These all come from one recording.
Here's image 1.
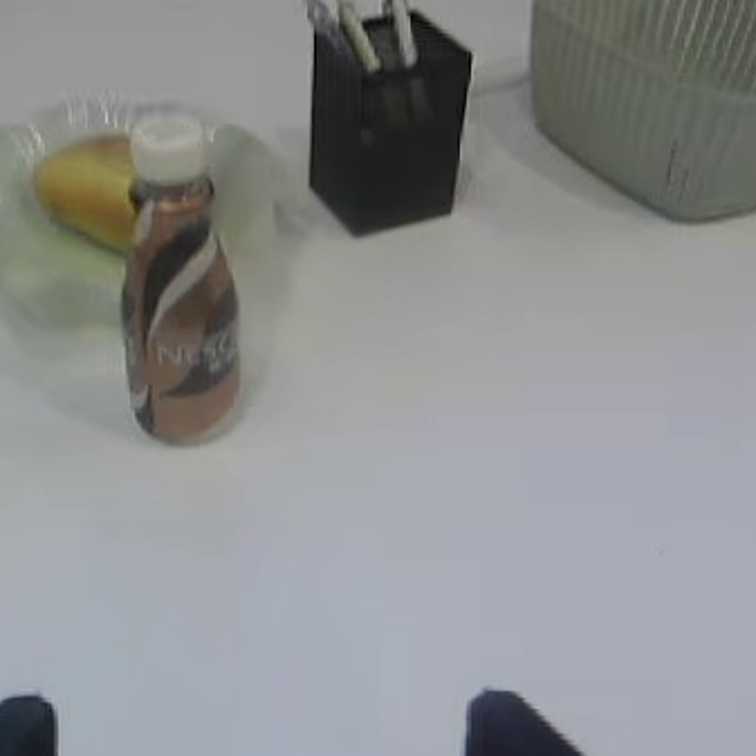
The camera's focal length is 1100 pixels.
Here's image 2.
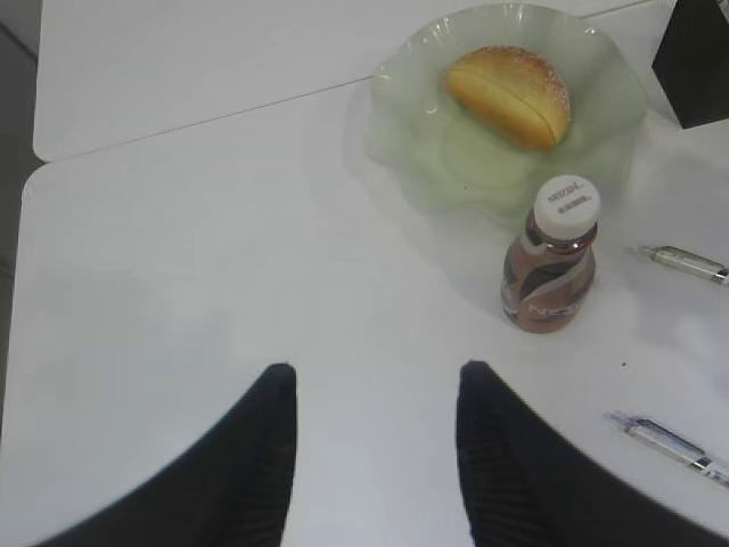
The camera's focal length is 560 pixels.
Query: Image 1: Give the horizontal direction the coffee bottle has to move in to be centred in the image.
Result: right
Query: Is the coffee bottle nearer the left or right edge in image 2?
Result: right
